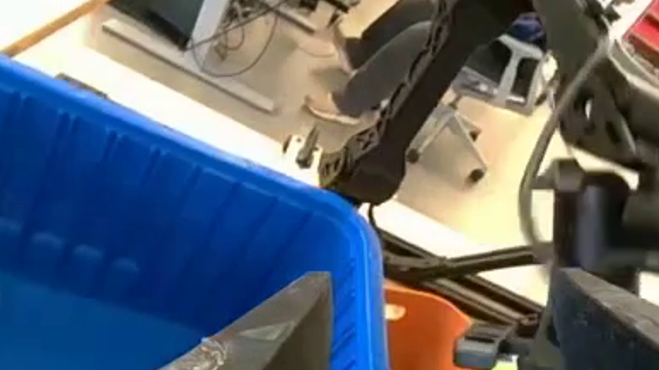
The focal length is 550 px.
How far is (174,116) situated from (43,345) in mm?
413

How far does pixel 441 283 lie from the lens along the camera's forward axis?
0.783 metres

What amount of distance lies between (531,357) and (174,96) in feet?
2.162

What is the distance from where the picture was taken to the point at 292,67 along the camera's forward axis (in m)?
2.834

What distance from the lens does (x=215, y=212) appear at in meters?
0.463

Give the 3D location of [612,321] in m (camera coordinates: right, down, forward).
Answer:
(0.042, 0.021, 0.078)

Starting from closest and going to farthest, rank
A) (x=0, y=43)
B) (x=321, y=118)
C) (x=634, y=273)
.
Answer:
(x=634, y=273)
(x=0, y=43)
(x=321, y=118)

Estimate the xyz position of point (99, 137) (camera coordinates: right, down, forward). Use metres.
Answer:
(-0.164, -0.034, 0.425)

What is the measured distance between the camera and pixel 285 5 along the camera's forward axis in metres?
3.153

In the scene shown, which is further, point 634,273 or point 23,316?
point 23,316

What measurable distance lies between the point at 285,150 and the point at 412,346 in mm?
373

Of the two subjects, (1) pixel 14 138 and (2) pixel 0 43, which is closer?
(1) pixel 14 138

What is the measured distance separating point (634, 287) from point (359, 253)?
204 mm

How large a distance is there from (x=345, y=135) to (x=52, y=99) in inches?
86.00

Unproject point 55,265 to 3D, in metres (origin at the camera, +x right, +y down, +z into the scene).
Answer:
(-0.230, 0.069, 0.498)

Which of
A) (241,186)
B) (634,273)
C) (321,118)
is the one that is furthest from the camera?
(321,118)

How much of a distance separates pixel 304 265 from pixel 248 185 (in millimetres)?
88

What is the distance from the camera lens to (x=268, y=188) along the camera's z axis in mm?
451

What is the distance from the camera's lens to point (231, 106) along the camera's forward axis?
7.710 feet

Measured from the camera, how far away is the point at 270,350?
0.072m

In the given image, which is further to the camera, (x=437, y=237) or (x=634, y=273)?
(x=437, y=237)

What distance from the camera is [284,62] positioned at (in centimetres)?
282.5

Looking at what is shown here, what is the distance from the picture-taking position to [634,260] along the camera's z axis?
0.314 meters
